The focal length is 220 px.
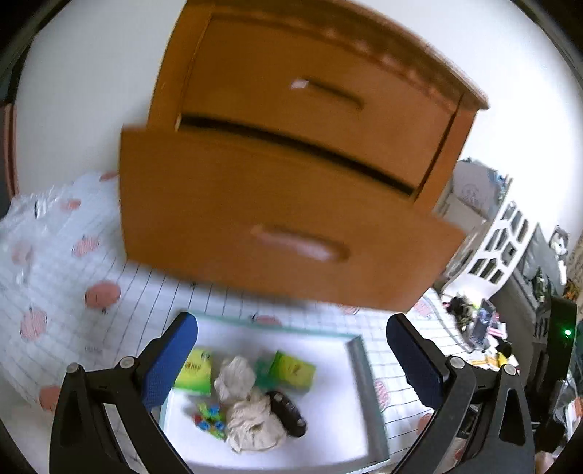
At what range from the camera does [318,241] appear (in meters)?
0.226

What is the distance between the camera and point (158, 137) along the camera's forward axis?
146 mm

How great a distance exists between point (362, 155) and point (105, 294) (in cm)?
48.3

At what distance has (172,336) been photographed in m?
0.084

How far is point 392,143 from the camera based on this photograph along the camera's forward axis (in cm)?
28.7

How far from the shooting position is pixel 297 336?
14.30 inches

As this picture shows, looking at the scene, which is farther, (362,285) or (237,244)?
(362,285)

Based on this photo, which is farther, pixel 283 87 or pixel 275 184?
pixel 283 87

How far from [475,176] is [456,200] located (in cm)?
15.0

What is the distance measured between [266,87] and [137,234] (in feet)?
0.794

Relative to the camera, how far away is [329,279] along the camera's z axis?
0.253m

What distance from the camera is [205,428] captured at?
0.592 feet

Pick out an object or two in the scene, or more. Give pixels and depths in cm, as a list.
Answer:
- white tray [360,368]: 34.6 cm
- gridded cloth [120,302]: 29.2 cm
- small wooden cabinet [309,120]: 27.0 cm

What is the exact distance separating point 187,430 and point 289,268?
0.801 feet

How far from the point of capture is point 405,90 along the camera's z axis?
0.234 metres

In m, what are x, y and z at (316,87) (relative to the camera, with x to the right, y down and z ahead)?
(0.035, -0.219, 0.242)

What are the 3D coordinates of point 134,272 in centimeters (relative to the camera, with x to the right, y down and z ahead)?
(-29.7, 4.2, 35.3)

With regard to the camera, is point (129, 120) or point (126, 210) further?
point (129, 120)
